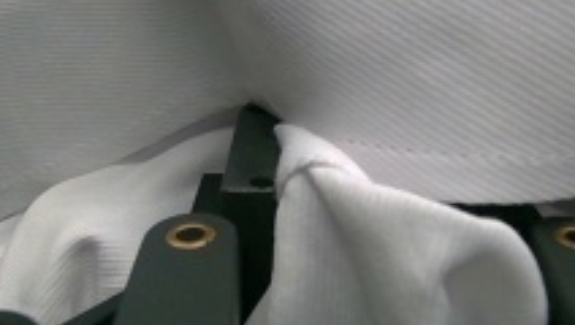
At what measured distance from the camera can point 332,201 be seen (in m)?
0.072

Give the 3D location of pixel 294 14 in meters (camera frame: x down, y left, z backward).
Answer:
(-0.021, -0.001, -0.081)

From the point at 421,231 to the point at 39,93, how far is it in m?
0.080

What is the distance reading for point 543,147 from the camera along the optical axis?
78mm

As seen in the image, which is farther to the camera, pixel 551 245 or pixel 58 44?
pixel 58 44

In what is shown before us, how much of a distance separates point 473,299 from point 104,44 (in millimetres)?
74

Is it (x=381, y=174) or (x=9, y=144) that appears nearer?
(x=381, y=174)

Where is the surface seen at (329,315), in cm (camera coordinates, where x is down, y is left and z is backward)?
(1.8, -0.5, -7.1)

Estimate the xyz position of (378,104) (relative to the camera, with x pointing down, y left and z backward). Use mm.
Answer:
(-8, -13, -82)

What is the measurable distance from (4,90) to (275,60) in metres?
0.060

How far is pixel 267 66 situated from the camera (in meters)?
0.089

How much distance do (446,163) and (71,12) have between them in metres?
0.068

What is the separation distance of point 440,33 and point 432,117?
0.011m

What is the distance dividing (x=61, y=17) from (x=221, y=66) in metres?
0.031

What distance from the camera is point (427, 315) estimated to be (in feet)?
0.218

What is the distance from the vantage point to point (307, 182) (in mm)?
75

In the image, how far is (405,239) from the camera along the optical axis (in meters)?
0.067

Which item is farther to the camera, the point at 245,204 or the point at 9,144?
the point at 9,144

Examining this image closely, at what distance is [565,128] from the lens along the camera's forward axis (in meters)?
0.077

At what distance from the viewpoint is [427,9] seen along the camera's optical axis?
7.6 centimetres

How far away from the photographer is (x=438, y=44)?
7.7 cm
